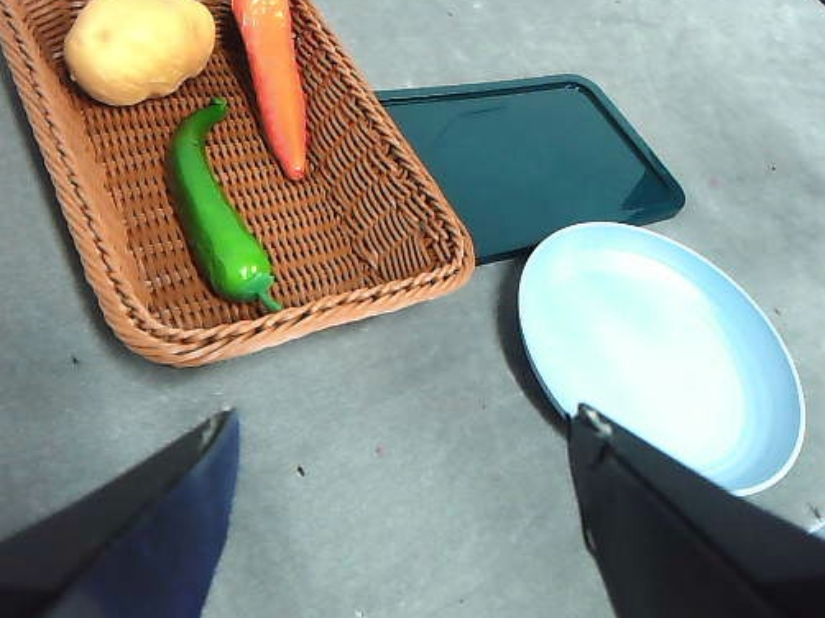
To bring the basket seen at (82, 199) over to the carrot, does the robot need to move it down or up in the image?
=> Up.
Can you tell if the potato is to the right of your hand? (Y/N)
=> N.
Which way across the photo must the basket seen at (82, 199) be dragged so that it reaches the carrot? Answer right or left.
=> Right.
The basket seen at (82, 199) doesn't move. Which direction in the frame, up or down, does the potato have to travel to reach it?
=> Down.
